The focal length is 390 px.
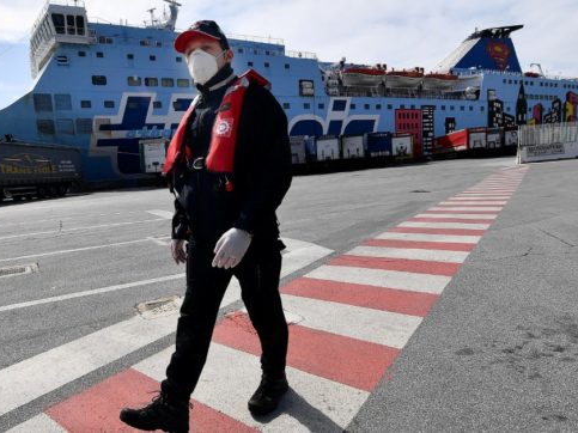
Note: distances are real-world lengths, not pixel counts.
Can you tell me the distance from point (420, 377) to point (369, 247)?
3835mm

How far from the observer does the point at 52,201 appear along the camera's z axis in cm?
1963

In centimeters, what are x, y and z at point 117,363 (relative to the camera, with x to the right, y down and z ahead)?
(-130, 111, 290)

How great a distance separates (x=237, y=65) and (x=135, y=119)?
9727mm

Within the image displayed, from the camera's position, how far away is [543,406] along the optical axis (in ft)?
7.54

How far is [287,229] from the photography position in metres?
8.30

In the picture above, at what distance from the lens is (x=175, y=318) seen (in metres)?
3.68

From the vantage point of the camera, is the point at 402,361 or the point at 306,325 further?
the point at 306,325

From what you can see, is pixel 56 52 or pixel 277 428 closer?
pixel 277 428

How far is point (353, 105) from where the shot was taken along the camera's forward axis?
42146 millimetres

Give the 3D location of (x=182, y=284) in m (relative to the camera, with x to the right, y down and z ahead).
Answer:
(-1.32, 0.83, 4.77)

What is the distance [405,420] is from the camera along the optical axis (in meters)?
2.20

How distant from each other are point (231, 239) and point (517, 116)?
6334 cm

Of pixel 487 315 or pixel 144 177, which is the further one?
pixel 144 177

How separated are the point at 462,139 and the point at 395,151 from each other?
9.92 m

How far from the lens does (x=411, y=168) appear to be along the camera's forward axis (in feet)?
103

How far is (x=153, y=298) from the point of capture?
431cm

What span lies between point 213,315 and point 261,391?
589mm

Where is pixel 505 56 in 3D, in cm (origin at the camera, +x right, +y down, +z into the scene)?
(3009, -2232, 5689)

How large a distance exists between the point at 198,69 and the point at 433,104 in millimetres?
51270

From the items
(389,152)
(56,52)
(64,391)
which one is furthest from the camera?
(389,152)

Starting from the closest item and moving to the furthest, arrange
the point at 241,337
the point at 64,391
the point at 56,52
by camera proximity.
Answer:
the point at 64,391
the point at 241,337
the point at 56,52

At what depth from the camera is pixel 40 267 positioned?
5.85m
